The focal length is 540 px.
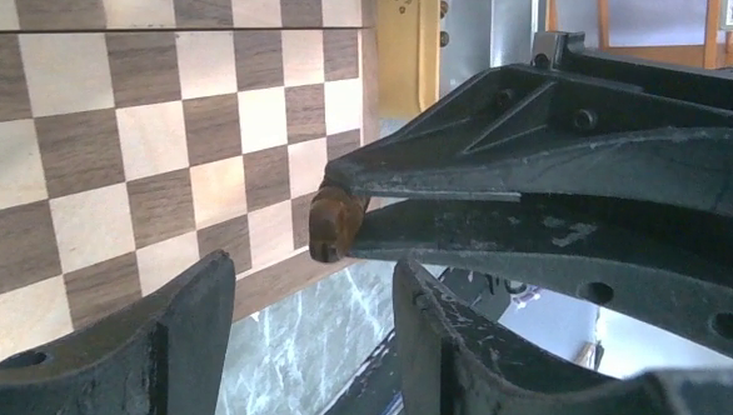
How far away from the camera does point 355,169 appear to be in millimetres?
159

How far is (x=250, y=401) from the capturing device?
0.327 metres

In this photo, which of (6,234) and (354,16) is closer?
(6,234)

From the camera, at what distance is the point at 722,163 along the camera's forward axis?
13.6cm

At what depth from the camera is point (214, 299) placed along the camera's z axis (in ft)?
0.386

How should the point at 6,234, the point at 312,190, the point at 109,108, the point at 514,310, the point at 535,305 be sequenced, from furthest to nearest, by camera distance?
the point at 535,305, the point at 514,310, the point at 312,190, the point at 109,108, the point at 6,234

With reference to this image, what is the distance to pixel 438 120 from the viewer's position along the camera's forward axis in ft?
0.594

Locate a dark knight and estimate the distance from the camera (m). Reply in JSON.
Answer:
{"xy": [335, 225], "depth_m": 0.146}

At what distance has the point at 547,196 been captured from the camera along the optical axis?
0.605 ft

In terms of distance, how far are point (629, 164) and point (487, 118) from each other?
0.167ft

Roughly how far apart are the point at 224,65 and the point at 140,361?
0.192m

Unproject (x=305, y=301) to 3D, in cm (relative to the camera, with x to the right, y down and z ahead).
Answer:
(-4.0, 6.2, 35.4)

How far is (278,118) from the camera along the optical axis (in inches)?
10.80

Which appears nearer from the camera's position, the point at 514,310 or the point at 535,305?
the point at 514,310

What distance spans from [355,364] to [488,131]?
285 millimetres

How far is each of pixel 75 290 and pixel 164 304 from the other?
13.0 cm

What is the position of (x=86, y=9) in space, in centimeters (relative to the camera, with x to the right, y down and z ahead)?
(-10.3, -7.3, 18.9)

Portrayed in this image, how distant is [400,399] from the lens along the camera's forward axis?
18.35 inches
